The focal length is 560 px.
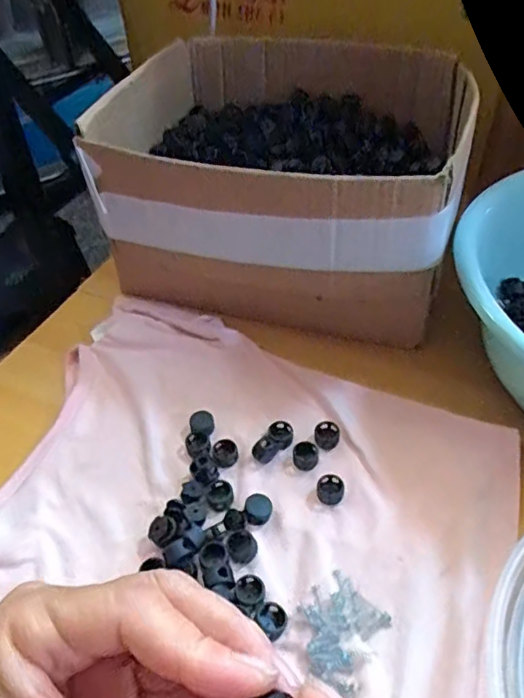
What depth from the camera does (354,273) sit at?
392 mm

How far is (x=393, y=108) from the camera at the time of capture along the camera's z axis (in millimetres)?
507

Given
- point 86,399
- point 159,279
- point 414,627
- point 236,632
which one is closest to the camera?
point 236,632

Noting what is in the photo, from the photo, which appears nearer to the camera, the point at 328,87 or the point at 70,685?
the point at 70,685

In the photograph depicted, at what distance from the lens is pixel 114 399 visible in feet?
1.354

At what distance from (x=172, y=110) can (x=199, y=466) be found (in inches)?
14.05

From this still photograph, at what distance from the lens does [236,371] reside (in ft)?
1.392

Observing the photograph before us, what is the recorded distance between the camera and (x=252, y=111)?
20.92 inches

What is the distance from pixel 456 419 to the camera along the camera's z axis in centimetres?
37.8

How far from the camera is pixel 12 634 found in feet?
0.556

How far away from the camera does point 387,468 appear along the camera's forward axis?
0.366 m

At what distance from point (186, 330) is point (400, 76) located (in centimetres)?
29.5

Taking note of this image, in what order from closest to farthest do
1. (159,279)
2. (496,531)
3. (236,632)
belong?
(236,632) → (496,531) → (159,279)

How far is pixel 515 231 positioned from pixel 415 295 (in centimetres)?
11.8

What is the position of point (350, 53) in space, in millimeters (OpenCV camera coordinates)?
(80, -267, 503)

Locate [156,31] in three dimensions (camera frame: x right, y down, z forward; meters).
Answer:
(-0.120, -0.361, 0.632)

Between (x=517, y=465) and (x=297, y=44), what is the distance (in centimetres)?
42.0

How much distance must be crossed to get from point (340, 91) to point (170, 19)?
0.239 m

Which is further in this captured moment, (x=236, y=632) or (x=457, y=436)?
(x=457, y=436)

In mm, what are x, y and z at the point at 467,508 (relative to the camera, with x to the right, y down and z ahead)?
(125, 97, 342)

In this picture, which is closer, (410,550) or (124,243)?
(410,550)

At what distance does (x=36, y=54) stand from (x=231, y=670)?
148.0 cm

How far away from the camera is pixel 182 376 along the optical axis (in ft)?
1.396
